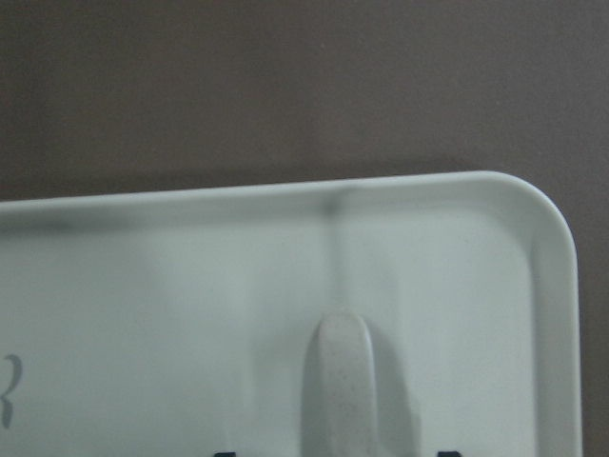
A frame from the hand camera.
Of pixel (594, 443) and pixel (7, 436), the one in front from the camera's view is pixel (7, 436).
In this image, the depth of pixel (562, 268) is roughly 6.5 inches.
Relative to the camera, pixel (475, 323) sits at a depth of 6.4 inches.
The depth at pixel (31, 330) is 5.8 inches.
The depth at pixel (276, 392) is 6.2 inches.
